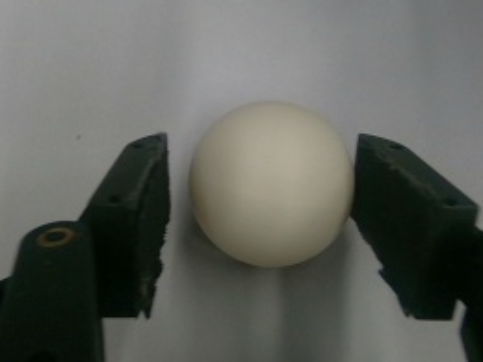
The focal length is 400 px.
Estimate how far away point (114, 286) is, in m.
0.067
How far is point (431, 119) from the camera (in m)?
0.126
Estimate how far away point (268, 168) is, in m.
0.083
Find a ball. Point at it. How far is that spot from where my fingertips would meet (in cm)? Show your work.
Where the fingertips would meet: at (261, 166), depth ~ 11.4 cm
Ball: at (272, 184), depth ~ 8.1 cm
Ahead = object depth - fingertip depth = 8.1 - 11.4 = -3.3 cm
Right of the fingertips ~ 0.0 cm
Down from the fingertips ~ 0.2 cm
Total distance = sqrt(ahead**2 + right**2 + down**2) = sqrt((-3.3)**2 + 0.0**2 + 0.2**2) = 3.3 cm
